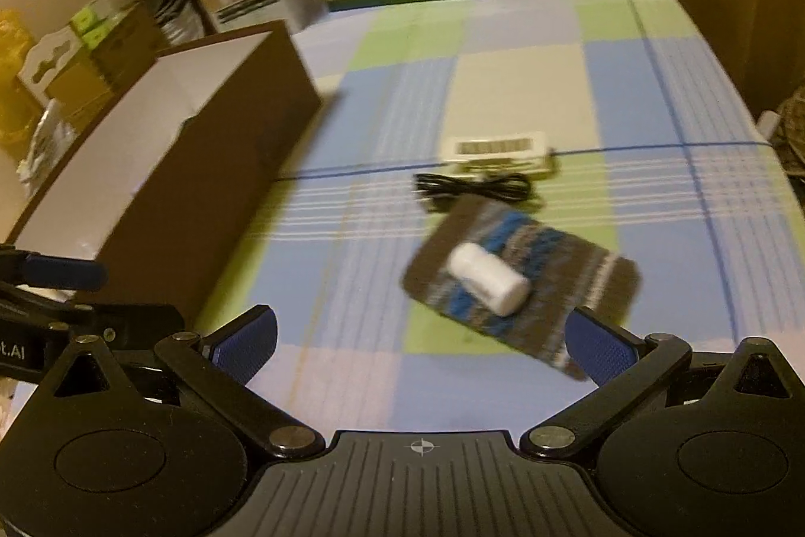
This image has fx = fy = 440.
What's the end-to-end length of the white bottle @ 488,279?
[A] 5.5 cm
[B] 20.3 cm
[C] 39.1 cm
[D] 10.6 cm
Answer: A
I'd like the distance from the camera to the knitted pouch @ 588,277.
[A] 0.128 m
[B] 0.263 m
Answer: B
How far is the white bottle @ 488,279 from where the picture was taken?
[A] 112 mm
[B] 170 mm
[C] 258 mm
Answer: C
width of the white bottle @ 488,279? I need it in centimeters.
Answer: 2.8 cm
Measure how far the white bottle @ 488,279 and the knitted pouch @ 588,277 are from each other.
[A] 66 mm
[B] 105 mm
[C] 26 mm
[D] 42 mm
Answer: A
